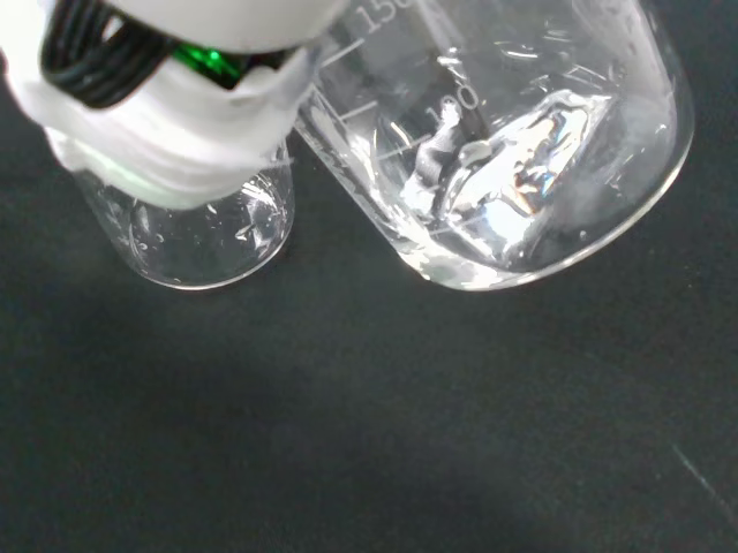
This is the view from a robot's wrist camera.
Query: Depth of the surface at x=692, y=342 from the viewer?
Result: Roughly 21.9 cm.
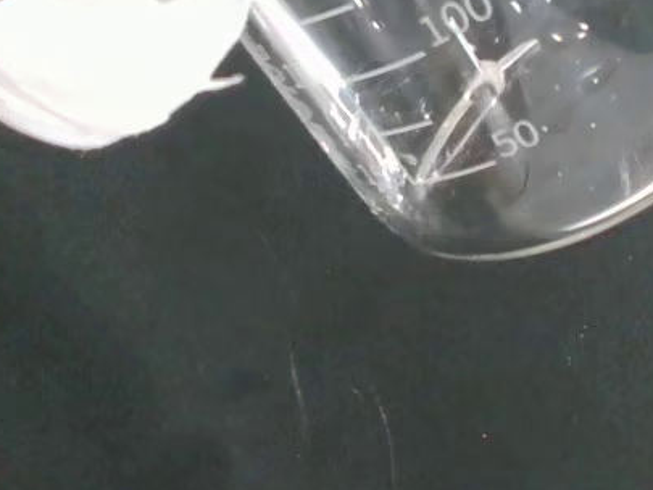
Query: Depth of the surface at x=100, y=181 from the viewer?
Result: Roughly 24.9 cm.
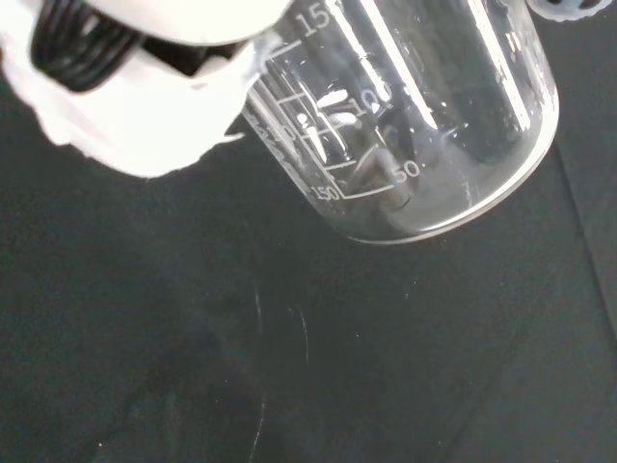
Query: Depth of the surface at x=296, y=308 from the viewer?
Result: Roughly 32.7 cm.
